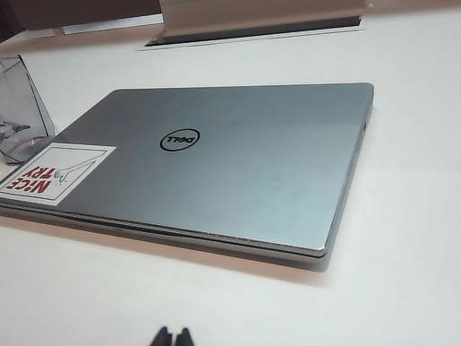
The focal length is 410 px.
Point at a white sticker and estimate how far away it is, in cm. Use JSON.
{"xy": [52, 174], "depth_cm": 39.3}
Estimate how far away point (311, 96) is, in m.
0.405
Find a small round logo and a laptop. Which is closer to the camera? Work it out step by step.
Small round logo: at (179, 140), depth ≈ 39.2 cm
Laptop: at (237, 171), depth ≈ 32.9 cm
Compare the depths: 32.9 < 39.2
Closer: laptop
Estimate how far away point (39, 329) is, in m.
0.268
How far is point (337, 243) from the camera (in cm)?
27.2
